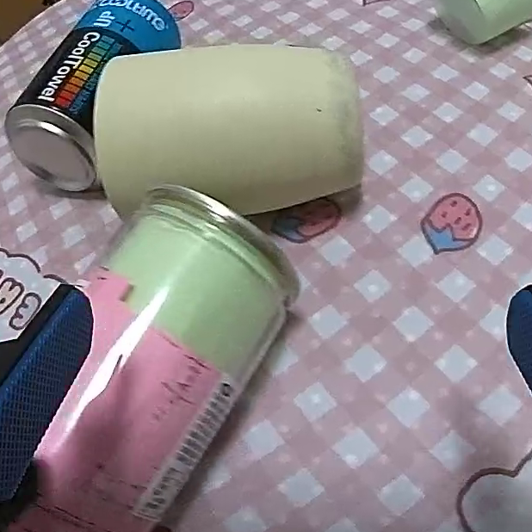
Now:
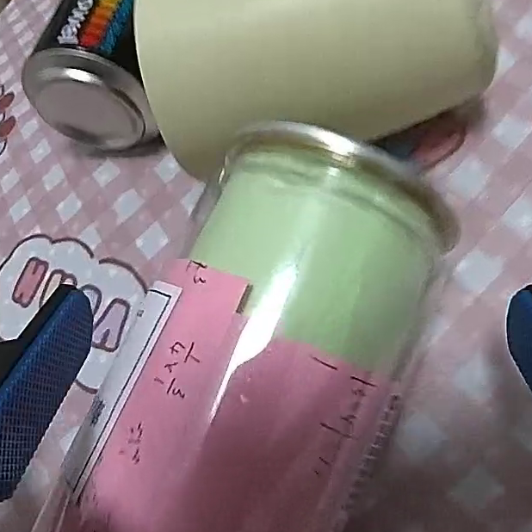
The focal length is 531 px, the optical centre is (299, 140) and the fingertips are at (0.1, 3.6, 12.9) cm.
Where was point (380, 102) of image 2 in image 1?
[268, 185]
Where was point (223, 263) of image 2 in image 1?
[124, 272]
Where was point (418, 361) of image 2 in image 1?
[270, 382]
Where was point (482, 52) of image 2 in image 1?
[349, 158]
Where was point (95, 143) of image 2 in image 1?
[56, 183]
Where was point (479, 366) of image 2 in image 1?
[315, 392]
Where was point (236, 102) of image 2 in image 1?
[159, 168]
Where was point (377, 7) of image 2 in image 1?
[270, 113]
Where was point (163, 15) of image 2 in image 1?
[116, 95]
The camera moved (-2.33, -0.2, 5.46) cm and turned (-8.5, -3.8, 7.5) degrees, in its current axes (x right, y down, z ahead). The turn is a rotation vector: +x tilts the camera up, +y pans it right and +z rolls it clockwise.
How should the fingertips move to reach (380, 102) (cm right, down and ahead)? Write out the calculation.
Same point in image 1: (268, 185)
Lens distortion: small
With the camera's turn undone = (268, 185) rotated by (8.5, 3.8, -7.5) degrees = (304, 108)
Disparity in x = 304 − 380 = -76 px
Pixels from centre = 304 − 299 = 5 px
Depth = (focal length × move right − pixels from centre × move ahead) ÷ disparity = (531 × (-2.33) − 5 × 5.46) ÷ (-76) = (-1237.23 − 27.3) ÷ (-76) = -1264.53 ÷ (-76) = 16.6 cm
Right of the camera = (x − centre x) × depth ÷ focal length = (380 − 299) × 16.6 ÷ 531 = 2.5 cm
Down from the camera = (y − centre y) × depth ÷ focal length = (102 − 140) × 16.6 ÷ 531 = -1.2 cm
From the fingertips = (right, down, depth) − fingertips = (2.5, -1.2, 16.6) − (0.1, 3.6, 12.9) = (2.4, -4.8, 3.7) cm
Is that point where the fingertips would close? no
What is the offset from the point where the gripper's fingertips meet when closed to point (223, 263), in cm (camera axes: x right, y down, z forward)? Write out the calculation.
Same point in image 1: (124, 272)
Lens distortion: too large to triangulate
Estimated depth ≈ 10.8 cm
Right of the camera = (x − centre x) × depth ÷ focal length = (223 − 299) × 10.8 ÷ 531 = -1.5 cm
Down from the camera = (y − centre y) × depth ÷ focal length = (263 − 140) × 10.8 ÷ 531 = 2.5 cm
From the fingertips = (right, down, depth) − fingertips = (-1.5, 2.5, 10.8) − (0.1, 3.6, 12.9) = (-1.6, -1.1, -2.1) cm
Is that point where the fingertips would close? maybe
